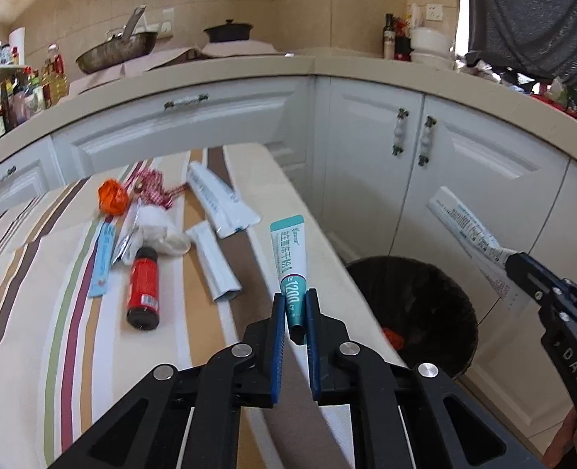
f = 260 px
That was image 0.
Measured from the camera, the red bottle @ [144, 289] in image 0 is 6 inches away.
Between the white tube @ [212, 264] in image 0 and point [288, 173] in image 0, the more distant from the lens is point [288, 173] in image 0.
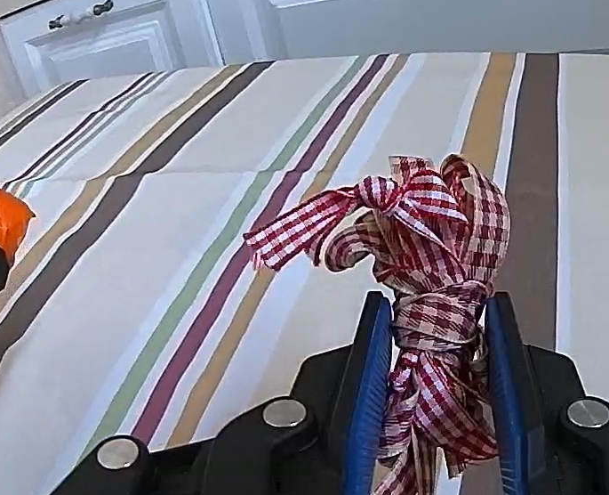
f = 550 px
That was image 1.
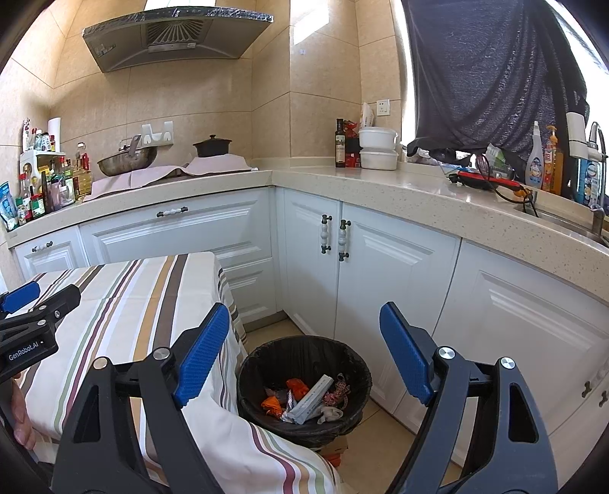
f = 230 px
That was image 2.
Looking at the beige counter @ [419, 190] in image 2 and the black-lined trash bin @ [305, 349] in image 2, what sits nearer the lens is the beige counter.
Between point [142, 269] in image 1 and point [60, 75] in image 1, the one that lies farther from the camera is point [60, 75] in image 1.
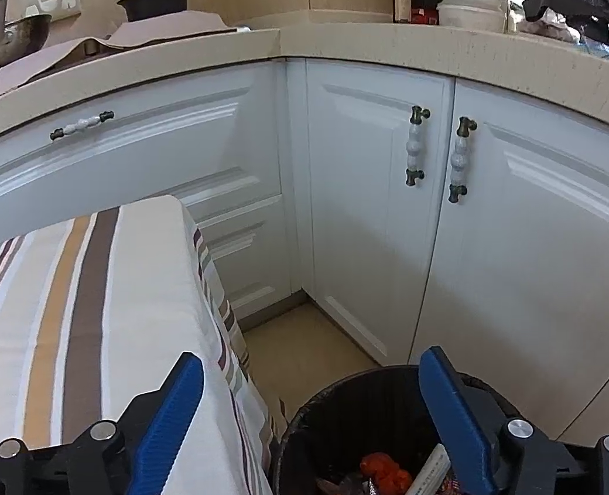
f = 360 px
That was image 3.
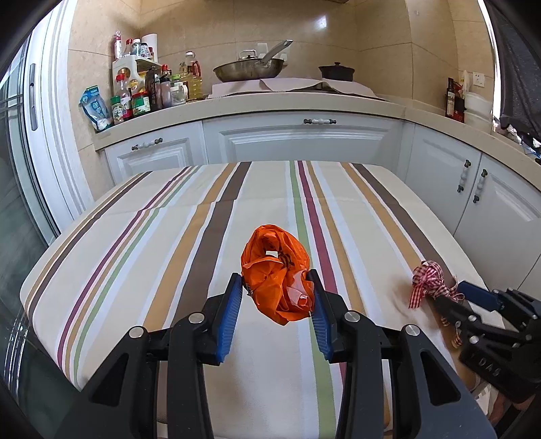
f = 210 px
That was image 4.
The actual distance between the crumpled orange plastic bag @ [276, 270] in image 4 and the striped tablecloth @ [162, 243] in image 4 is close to 9 inches.
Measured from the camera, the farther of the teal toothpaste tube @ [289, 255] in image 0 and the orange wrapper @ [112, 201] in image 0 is the orange wrapper.
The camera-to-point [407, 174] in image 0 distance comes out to 22 inches.
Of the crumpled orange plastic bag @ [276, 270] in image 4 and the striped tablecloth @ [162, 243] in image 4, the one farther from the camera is the striped tablecloth.
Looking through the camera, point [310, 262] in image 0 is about 8 inches away.
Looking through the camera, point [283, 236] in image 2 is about 38 inches away.
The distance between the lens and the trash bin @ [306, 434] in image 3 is 13 inches.
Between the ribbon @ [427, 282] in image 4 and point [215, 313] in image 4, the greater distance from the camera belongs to the ribbon @ [427, 282] in image 4.
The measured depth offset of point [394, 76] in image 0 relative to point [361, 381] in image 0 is 16 inches.
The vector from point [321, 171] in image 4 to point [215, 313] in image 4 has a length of 16 inches.
